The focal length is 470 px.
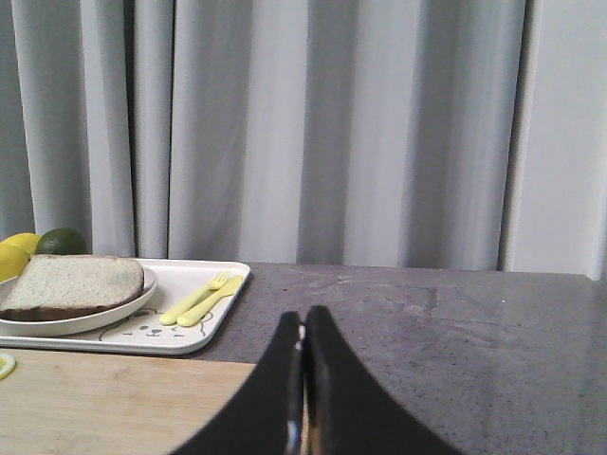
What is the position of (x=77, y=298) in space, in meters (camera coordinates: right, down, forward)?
(-0.247, 0.090, 0.521)

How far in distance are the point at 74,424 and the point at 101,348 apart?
135mm

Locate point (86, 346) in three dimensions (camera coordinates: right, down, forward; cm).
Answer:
(-21.9, 13.3, 48.3)

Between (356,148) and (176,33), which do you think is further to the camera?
(356,148)

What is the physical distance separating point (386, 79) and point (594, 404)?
1.689ft

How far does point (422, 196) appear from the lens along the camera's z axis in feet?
2.531

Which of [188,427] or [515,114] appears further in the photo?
[515,114]

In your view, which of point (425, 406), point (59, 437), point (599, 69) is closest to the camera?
point (59, 437)

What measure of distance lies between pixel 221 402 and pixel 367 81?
21.60 inches

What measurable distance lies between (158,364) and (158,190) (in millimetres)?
393

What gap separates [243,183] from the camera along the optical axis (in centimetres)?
82.0

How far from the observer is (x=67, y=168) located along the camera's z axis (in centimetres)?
80.9

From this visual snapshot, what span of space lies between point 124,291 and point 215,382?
196mm

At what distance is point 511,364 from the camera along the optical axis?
0.470 m

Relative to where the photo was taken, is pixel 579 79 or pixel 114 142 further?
pixel 114 142

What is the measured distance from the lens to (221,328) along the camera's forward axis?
0.545 m

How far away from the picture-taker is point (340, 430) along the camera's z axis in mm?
66

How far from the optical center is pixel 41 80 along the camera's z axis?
0.754 m

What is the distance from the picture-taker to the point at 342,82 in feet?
2.484

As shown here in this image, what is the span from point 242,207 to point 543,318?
49.7cm

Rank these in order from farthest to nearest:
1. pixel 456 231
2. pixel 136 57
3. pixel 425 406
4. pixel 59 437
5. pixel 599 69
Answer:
pixel 456 231, pixel 136 57, pixel 599 69, pixel 425 406, pixel 59 437

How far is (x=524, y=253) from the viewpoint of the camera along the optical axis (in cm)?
73.2

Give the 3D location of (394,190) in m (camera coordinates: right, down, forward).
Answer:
(0.152, -0.043, 0.760)
